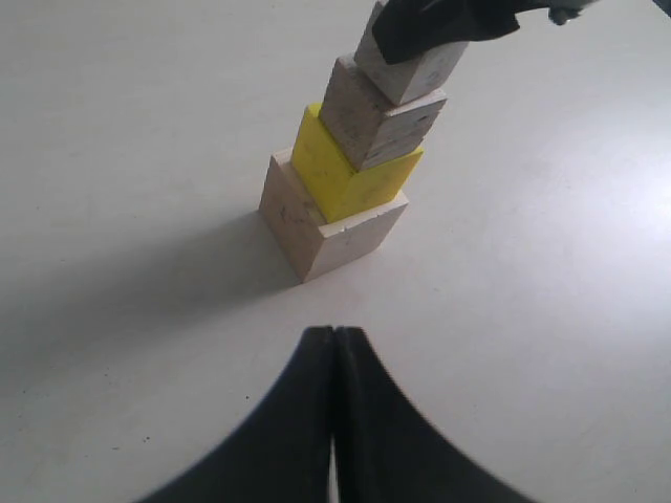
### which is nearer, the surface at (x=360, y=179) or the surface at (x=484, y=348)
the surface at (x=360, y=179)

### Can you estimate how far the surface at (x=258, y=271) is from the surface at (x=145, y=436)?
approximately 14.3 centimetres

### Can you tell how far the surface at (x=258, y=271) is from the camera?
approximately 42.3 centimetres

### Say whether the surface at (x=323, y=440) is located less than 4 centimetres from the camera that shot this. Return a boolean.
false

### Distance between the surface at (x=323, y=440) and the surface at (x=599, y=112) please
approximately 67.9 centimetres

### What is the distance between the surface at (x=360, y=179) and the surface at (x=484, y=348), measured point to point?
approximately 20.5 centimetres

### How far does the camera sit from the surface at (x=369, y=36)?
approximately 27.6 centimetres

### Check if the surface at (x=145, y=436) is closer to camera than the surface at (x=599, y=112). Return a boolean.
true

